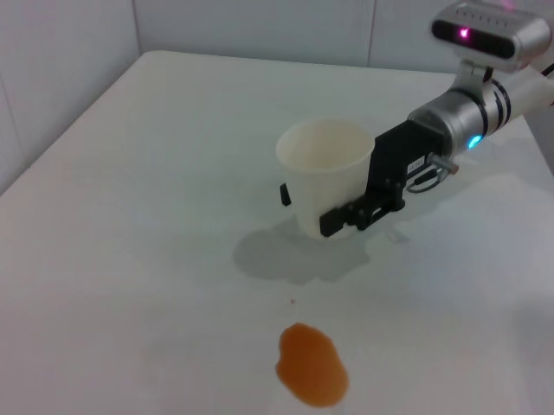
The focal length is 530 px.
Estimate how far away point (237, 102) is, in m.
0.742
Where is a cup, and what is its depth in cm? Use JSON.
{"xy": [325, 176], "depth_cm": 39.7}
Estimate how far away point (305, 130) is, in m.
0.432
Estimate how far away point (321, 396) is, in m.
0.373
